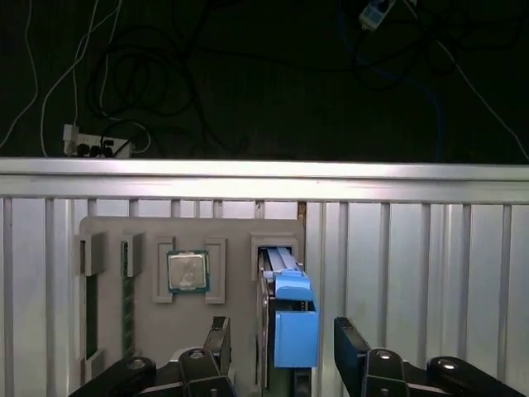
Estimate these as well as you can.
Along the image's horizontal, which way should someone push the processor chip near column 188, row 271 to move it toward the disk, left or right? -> right
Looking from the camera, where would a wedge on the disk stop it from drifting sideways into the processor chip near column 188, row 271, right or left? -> left
